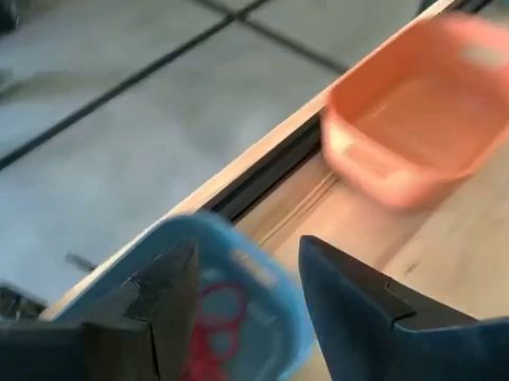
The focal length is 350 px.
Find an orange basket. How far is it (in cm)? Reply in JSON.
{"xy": [429, 102], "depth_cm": 29.4}
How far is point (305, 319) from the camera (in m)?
0.166
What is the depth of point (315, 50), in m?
1.690
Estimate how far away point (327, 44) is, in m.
1.706
